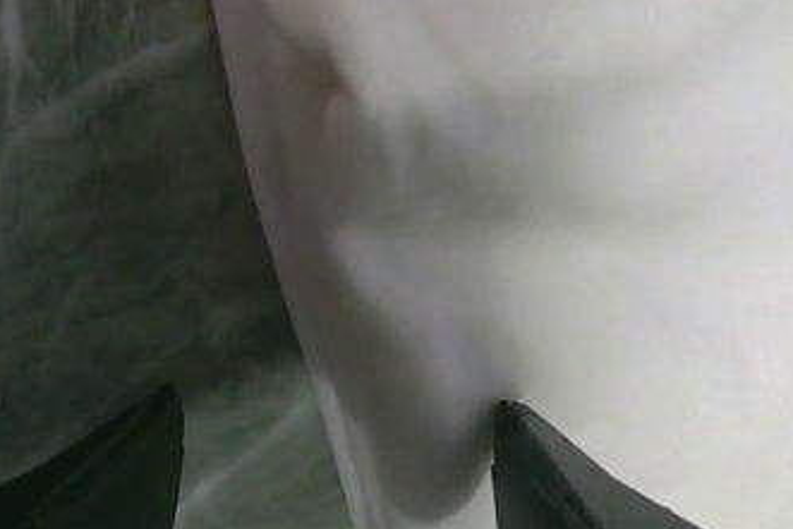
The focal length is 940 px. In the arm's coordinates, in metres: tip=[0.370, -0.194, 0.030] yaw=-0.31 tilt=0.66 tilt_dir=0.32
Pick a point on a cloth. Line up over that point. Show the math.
Cloth: at (688, 87)
Spot straight below the gripper: (323, 407)
Error right in the picture ≈ 0.051 m
Error up in the picture ≈ 0.050 m
Picture right, in the arm's axes = (cos(yaw), sin(yaw)) = (cos(-0.31), sin(-0.31)) = (0.952, -0.305)
Picture up, in the arm's axes = (-sin(yaw), cos(yaw)) = (0.305, 0.952)
Move = error right · picture right + error up · picture up = 0.051 · (0.952, -0.305) + 0.050 · (0.305, 0.952) = (0.064, 0.032) m
Goal = tip + move = (0.370, -0.194) + (0.064, 0.032) = (0.434, -0.162) m
Distance to move = √(0.064² + 0.032²) = 0.072 m
Already lined up (within 0.02 m)? 0.072 ≥ 0.02, so no
